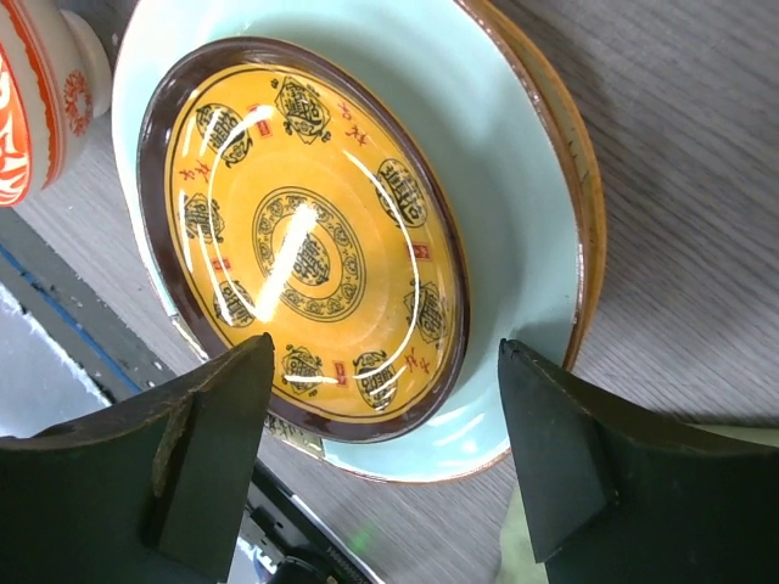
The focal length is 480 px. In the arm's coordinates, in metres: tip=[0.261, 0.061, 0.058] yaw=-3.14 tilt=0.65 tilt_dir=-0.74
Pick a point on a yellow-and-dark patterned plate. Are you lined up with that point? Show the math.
Yellow-and-dark patterned plate: pixel (298, 219)
Going straight down, the gripper lands at: (408, 324)
Offset right in the image ≈ -0.048 m
Offset up in the image ≈ 0.029 m
Image right, in the arm's axes = (cos(yaw), sin(yaw)) = (cos(-3.14), sin(-3.14)) = (-1.000, -0.002)
Image up, in the arm's axes = (-sin(yaw), cos(yaw)) = (0.002, -1.000)
Move = offset right × image right + offset up × image up = -0.048 × (-1.000, -0.002) + 0.029 × (0.002, -1.000) = (0.048, -0.029) m
New position = tip + move = (0.261, 0.061) + (0.048, -0.029) = (0.309, 0.032) m
Length of the move = √(0.048² + (-0.029)²) = 0.056 m
Lined up (within 0.02 m)? 0.056 ≥ 0.02, so no
